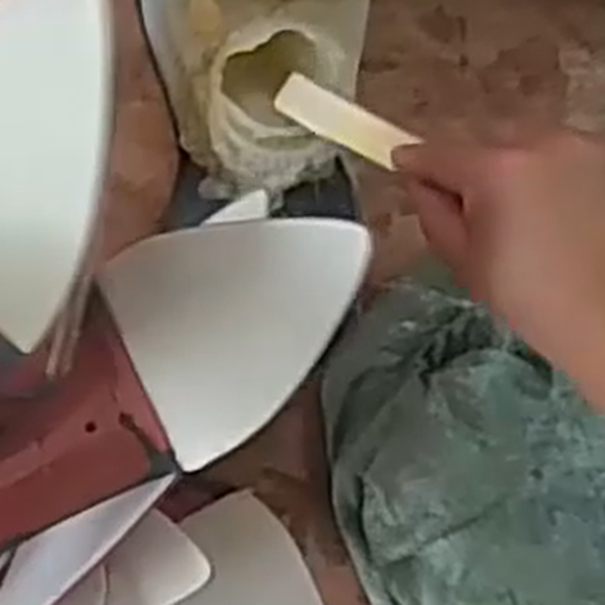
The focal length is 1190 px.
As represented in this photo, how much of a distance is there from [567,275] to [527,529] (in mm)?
182

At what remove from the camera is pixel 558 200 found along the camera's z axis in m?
0.428

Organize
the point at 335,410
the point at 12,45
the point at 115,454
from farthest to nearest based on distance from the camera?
the point at 335,410, the point at 115,454, the point at 12,45

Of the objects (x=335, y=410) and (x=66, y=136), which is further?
(x=335, y=410)

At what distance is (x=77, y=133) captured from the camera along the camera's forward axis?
0.349 metres

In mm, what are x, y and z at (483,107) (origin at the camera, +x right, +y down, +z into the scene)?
(93, -102, 634)

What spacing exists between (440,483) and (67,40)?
0.302 metres

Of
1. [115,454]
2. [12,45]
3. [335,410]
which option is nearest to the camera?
[12,45]

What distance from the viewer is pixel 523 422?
1.917 feet

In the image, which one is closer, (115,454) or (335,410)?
(115,454)

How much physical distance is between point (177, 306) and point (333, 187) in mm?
195

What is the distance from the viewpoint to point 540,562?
55.8cm

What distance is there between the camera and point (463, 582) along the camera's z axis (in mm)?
553

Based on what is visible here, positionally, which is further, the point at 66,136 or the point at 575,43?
the point at 575,43

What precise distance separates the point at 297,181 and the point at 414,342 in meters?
0.097

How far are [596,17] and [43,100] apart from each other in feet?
1.296

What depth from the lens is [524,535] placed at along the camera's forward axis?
0.565 meters

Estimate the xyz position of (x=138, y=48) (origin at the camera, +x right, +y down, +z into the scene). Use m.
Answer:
(-0.082, -0.128, 0.588)

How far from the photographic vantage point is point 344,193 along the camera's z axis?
604 millimetres

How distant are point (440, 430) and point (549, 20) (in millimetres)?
235

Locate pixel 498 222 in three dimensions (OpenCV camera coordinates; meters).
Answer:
(0.069, -0.029, 0.436)

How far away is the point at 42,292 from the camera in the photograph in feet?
1.196

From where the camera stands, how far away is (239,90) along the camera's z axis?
0.563 meters
